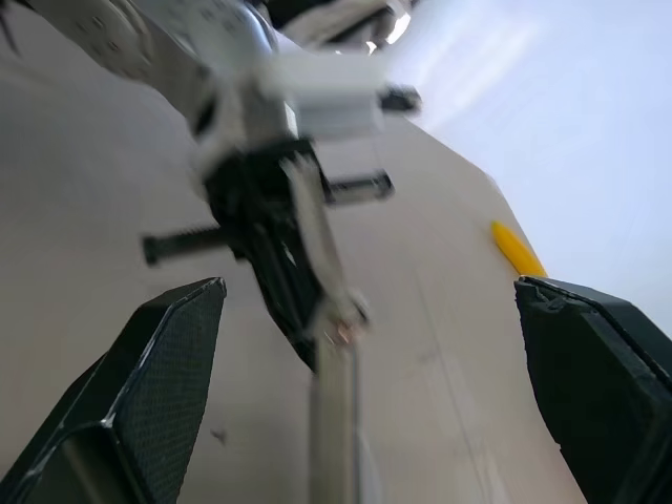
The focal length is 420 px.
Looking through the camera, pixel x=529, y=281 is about 9.7 centimeters away.
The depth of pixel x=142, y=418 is 6.3 centimeters.
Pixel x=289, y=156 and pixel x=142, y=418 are 11.6 centimeters apart.
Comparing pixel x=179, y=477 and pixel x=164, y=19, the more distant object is pixel x=164, y=19.
